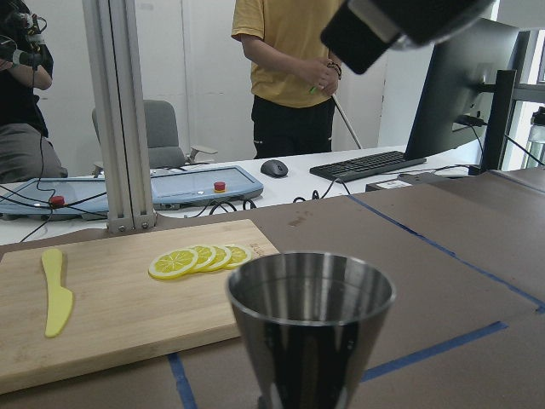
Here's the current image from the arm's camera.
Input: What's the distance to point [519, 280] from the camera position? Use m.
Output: Approximately 0.493 m
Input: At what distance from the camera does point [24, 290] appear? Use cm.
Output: Approximately 41.9 cm
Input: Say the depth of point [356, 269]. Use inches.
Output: Approximately 5.3 in
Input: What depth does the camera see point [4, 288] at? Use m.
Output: Approximately 0.421 m
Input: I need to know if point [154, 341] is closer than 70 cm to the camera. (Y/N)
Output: Y
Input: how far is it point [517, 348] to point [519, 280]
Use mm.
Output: Approximately 143 mm
